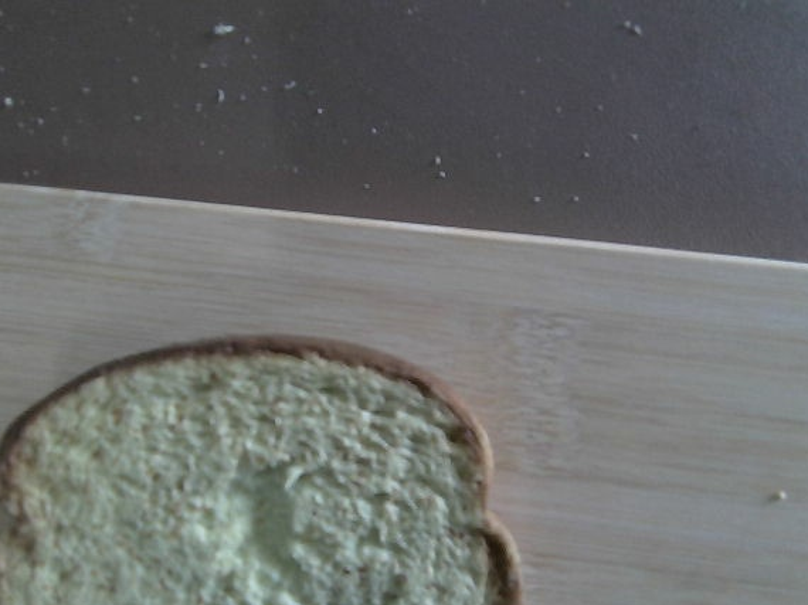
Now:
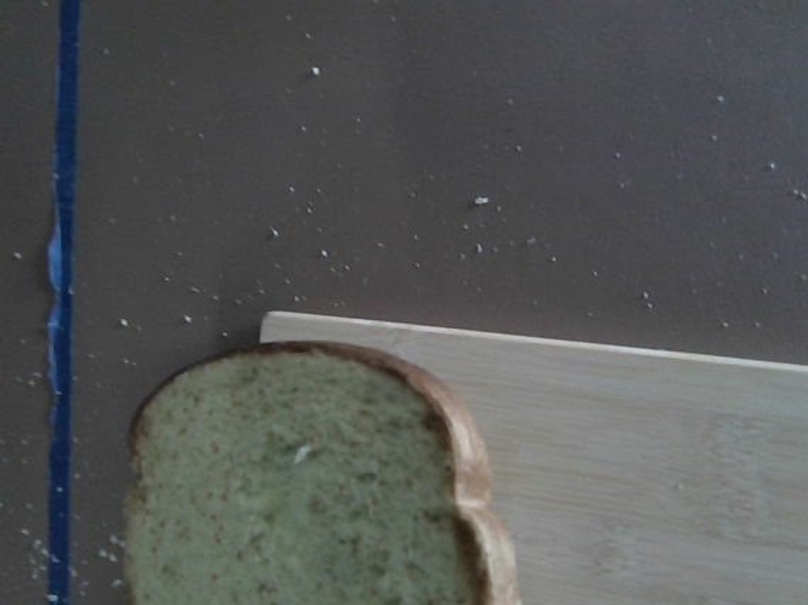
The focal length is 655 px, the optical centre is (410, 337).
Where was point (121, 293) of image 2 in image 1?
out of view
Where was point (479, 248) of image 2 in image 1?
[221, 95]
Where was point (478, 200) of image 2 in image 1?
[219, 29]
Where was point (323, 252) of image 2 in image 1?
[7, 100]
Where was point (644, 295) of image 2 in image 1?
[436, 160]
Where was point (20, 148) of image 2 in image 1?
out of view
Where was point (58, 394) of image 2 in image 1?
out of view
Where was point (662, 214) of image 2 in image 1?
[458, 51]
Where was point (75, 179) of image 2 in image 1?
out of view
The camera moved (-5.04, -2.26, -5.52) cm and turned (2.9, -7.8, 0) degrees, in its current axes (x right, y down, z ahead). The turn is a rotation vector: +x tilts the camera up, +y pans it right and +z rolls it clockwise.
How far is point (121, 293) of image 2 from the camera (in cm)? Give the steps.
Same point in image 1: out of view, so can't triangulate
Depth by eye ≈ 26.5 cm
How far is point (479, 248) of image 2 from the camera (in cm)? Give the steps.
Same point in image 1: (221, 95)
Lens distortion: small
With the camera's turn undone = (221, 95) rotated by (-2.9, 7.8, 0) degrees = (317, 138)
Parallax in x = 317 − 479 = -162 px
Pixels from centre = 317 − 410 = -93 px
Depth = (focal length × move right − pixels from centre × move ahead) ÷ parallax = (655 × (-5.04) − (-93) × (-5.52)) ÷ (-162) = (-3301.2 − 513.36) ÷ (-162) = -3814.56 ÷ (-162) = 23.5 cm
